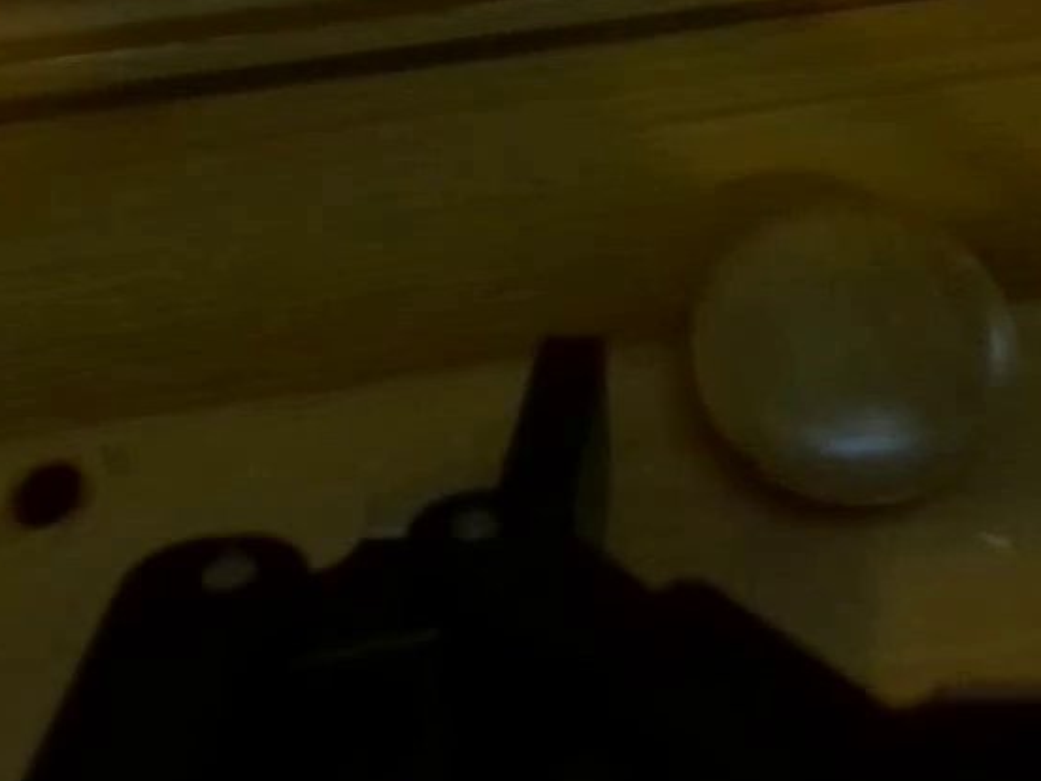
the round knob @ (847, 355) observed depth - 19 cm
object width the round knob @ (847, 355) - 4 cm
